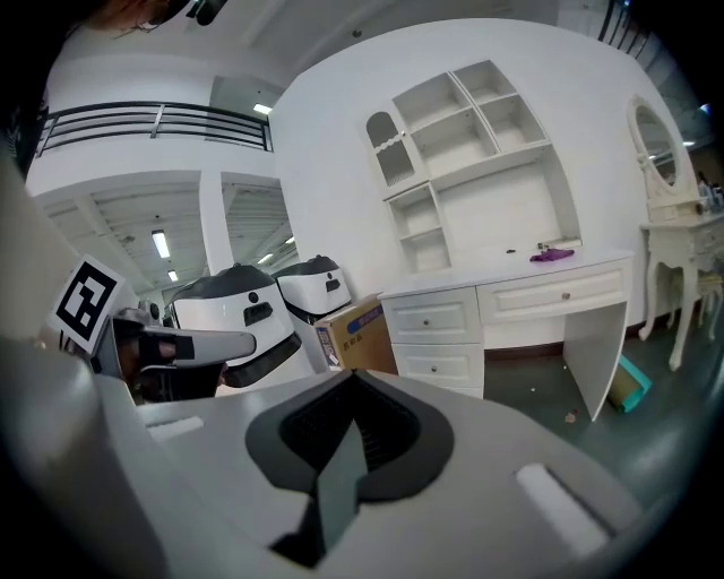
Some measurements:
I'd like the distance from the camera to the point at column 389, row 256. Use metres. Answer in a sentence. Relative to the camera, the point at column 389, row 256 sits at a depth of 1.27m.
From the camera, how far is the point at column 311, row 131? Use metres. Answer in a sentence. From where the picture was taken, the point at column 311, row 131 is about 1.42m away.
What's the distance to the point at column 238, row 231 from the camera position? Use metres. Answer in a sentence. In camera coordinates, the point at column 238, row 231 has a depth of 3.12m.
i need the depth for the point at column 425, row 207
Use metres. Answer in a sentence. The point at column 425, row 207 appears at a camera distance of 1.05m.
